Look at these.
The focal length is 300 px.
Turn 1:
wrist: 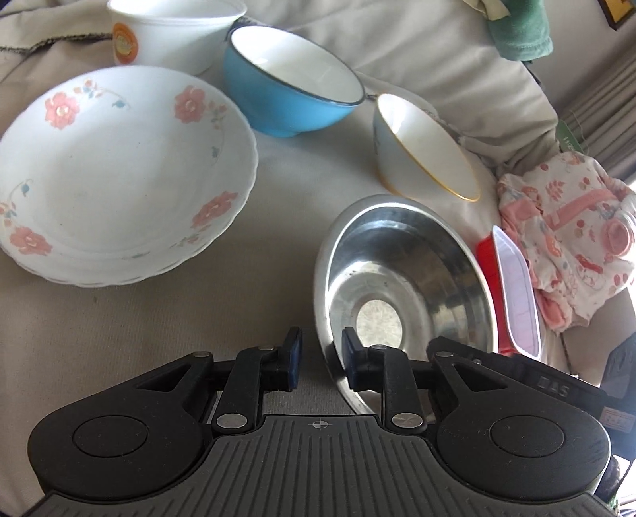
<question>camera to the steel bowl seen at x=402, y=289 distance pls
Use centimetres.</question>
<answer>21.2 cm</answer>
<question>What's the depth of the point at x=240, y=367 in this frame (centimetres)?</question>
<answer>8.5 cm</answer>
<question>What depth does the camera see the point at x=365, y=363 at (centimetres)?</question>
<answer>10.3 cm</answer>
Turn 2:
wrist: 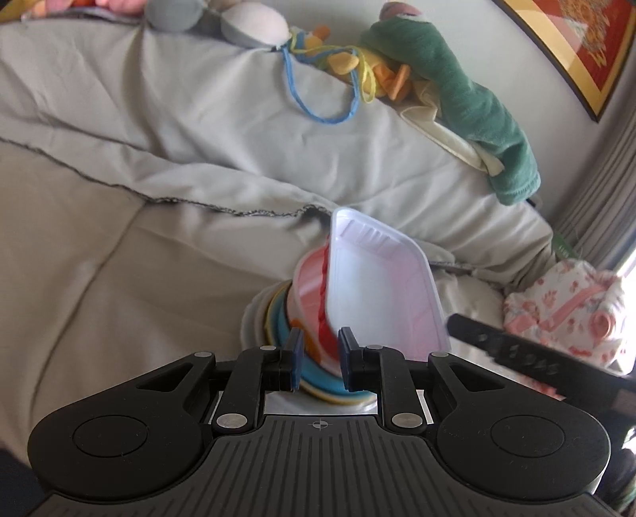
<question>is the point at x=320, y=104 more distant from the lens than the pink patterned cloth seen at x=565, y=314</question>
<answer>no</answer>
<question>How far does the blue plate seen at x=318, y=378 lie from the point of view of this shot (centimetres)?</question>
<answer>24.6 cm</answer>
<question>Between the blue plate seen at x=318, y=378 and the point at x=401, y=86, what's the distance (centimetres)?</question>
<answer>58.2 cm</answer>
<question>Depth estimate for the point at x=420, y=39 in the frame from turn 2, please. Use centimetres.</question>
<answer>43.6 cm</answer>
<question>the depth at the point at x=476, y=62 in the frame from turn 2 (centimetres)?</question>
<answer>65.2 cm</answer>
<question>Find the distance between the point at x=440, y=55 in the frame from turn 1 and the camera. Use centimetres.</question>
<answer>42.9 cm</answer>
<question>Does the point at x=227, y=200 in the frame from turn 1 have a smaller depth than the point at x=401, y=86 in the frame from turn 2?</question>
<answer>yes</answer>
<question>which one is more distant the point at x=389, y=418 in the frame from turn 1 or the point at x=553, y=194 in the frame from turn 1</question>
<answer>the point at x=553, y=194 in the frame from turn 1</answer>
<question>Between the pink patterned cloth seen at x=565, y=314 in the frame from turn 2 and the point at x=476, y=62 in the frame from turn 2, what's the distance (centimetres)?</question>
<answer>77.6 cm</answer>
